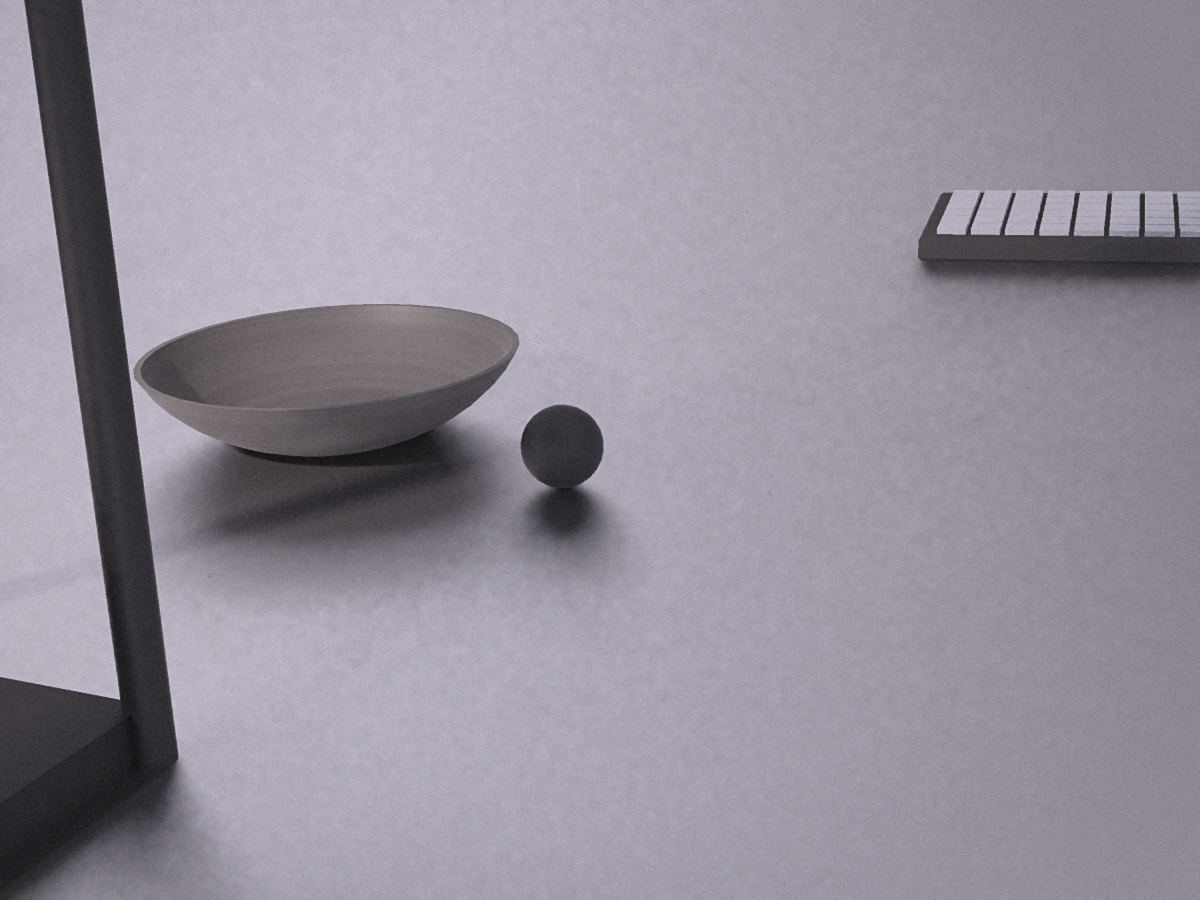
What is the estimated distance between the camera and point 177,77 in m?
2.023

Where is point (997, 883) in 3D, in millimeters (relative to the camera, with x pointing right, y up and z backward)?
(99, -108, -484)

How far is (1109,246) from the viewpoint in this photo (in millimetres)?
1077

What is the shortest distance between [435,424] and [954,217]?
438 mm

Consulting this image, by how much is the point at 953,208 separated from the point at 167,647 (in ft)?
2.162

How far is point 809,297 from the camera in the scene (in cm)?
104.2

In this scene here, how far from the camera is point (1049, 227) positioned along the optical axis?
1.098m

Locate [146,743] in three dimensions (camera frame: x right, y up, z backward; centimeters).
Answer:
(-13.0, -8.4, -55.8)

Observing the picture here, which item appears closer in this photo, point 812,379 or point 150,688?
point 150,688

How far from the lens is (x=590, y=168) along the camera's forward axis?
4.684 ft

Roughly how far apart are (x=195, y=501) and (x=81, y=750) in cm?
24.9

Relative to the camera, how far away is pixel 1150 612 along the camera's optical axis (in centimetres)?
63.4

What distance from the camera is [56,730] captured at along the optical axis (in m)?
0.549

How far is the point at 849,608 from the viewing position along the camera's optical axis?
25.53 inches

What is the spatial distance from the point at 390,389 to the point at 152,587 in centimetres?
35.9

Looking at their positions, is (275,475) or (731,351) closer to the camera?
(275,475)

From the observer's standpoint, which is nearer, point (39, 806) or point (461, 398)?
point (39, 806)
